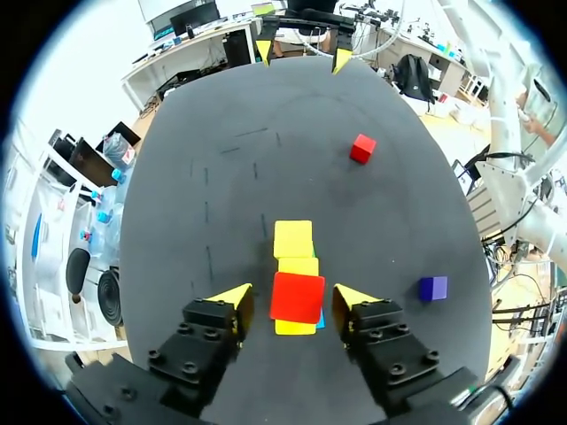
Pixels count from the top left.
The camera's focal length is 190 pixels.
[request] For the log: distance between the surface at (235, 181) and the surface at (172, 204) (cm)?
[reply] 12.0 cm
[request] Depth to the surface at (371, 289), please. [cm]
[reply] 20.9 cm
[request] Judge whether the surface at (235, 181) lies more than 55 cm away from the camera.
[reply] no
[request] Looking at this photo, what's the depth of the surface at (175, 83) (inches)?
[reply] 61.4 in
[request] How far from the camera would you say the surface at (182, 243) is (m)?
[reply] 0.243 m
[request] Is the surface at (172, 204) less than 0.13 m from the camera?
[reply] no
